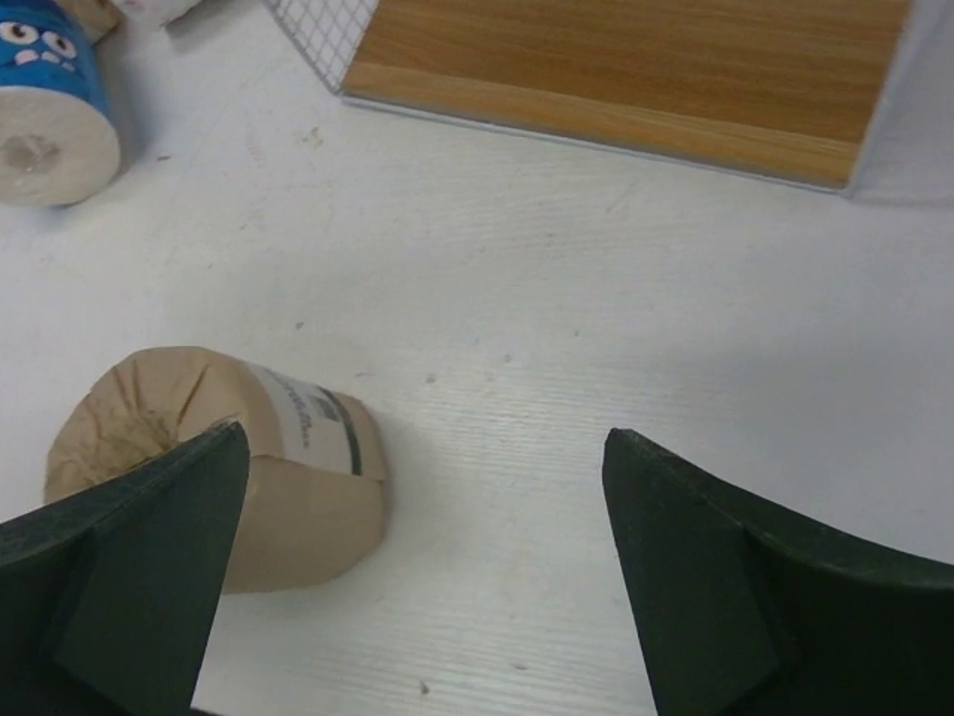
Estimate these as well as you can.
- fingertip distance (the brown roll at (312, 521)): 15.1 centimeters
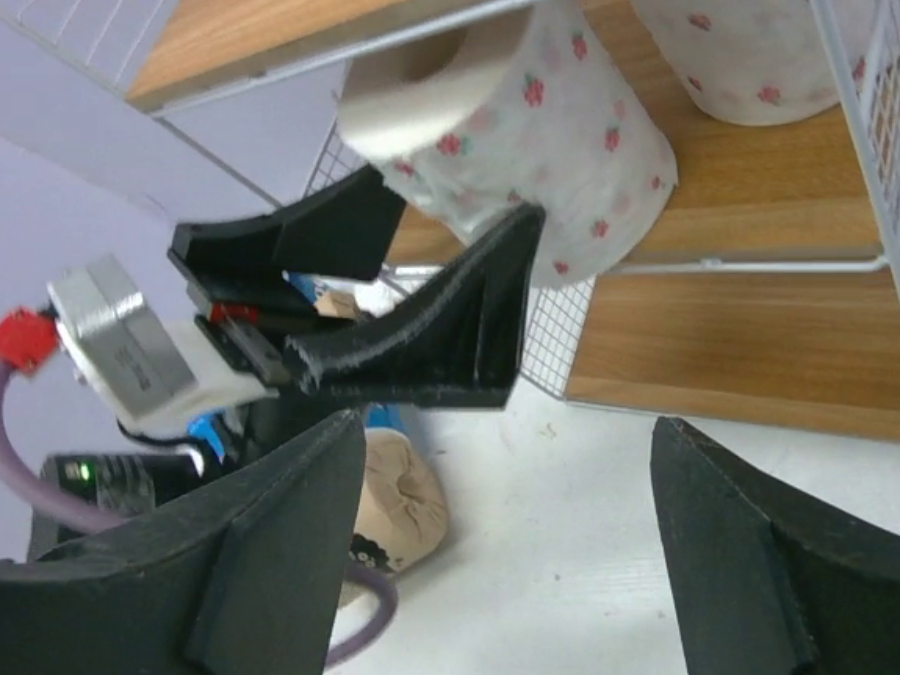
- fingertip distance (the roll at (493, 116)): 13.6 centimeters
